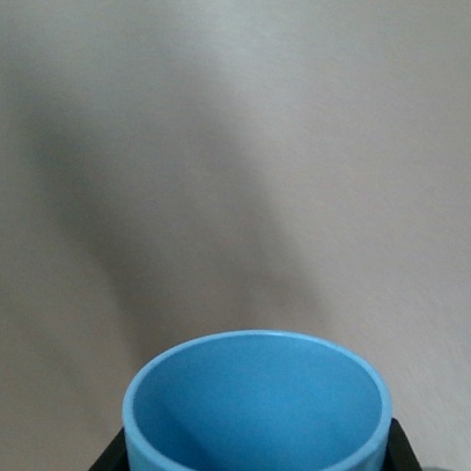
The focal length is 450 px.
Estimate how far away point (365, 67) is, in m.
0.251
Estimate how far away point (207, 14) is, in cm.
25.5
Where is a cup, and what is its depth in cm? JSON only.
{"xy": [257, 428], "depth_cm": 16.5}
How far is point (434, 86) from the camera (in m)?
0.249
